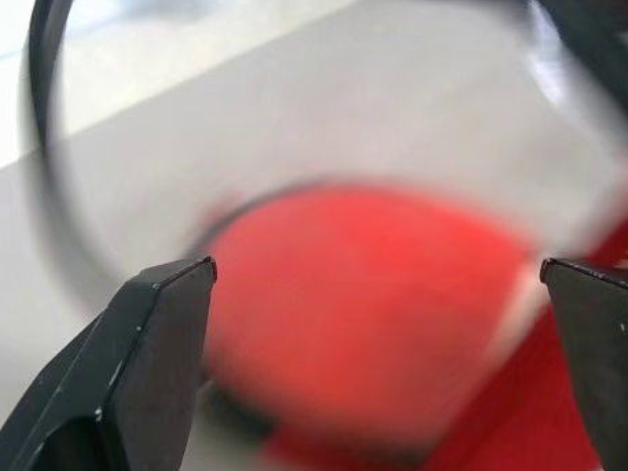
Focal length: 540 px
The camera depth at point column 254, row 197 is 33.4 centimetres.
The depth of point column 603, row 342 is 8.0 centimetres.
Between point column 194, row 337 and point column 144, row 324, the nearer to the camera turns out to be point column 144, row 324.
The distance between the lens and point column 121, row 468 is 6.3 centimetres.
Point column 206, row 273 is farther from the camera than point column 111, row 353 by 3.5 centimetres.
As the crow flies, point column 603, row 342 to point column 194, row 337 is 6.6 centimetres.
